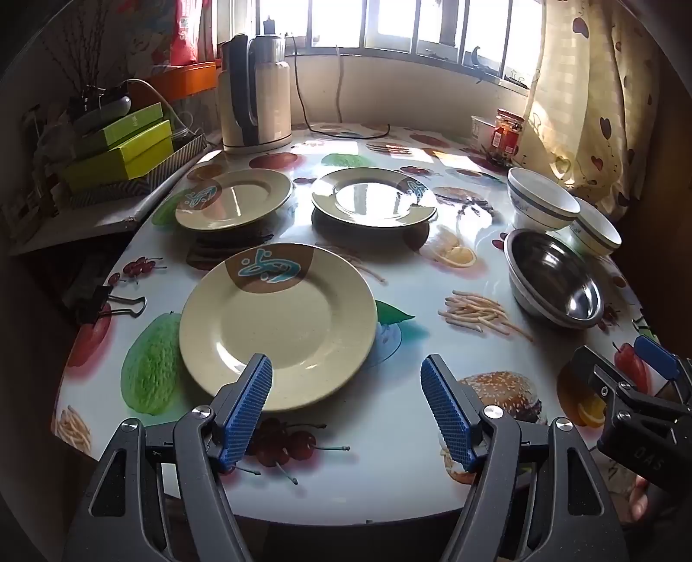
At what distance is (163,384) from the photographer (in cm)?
15.2

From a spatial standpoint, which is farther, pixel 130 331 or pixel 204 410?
pixel 130 331

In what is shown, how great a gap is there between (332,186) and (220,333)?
22.1 cm

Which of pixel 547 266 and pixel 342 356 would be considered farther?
pixel 547 266

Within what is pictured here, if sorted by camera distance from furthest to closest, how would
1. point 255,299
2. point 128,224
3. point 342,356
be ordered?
point 128,224 > point 255,299 > point 342,356

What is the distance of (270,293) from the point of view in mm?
208

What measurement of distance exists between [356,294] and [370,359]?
5.1cm

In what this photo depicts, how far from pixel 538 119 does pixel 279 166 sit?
701 millimetres

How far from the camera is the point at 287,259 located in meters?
0.226

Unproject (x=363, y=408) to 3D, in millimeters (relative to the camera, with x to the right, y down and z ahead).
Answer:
(13, 74, 154)

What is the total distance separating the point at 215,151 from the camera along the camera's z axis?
0.454m

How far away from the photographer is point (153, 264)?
231mm

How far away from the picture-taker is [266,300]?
0.204 m

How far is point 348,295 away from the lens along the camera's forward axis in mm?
202

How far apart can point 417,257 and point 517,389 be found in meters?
0.151

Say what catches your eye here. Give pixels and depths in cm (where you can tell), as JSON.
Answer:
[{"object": "table", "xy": [414, 359], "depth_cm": 17.8}, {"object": "window", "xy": [389, 21]}]

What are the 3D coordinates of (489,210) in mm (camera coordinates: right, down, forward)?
(208, -113, 326)

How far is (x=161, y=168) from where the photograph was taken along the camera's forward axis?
0.355 meters
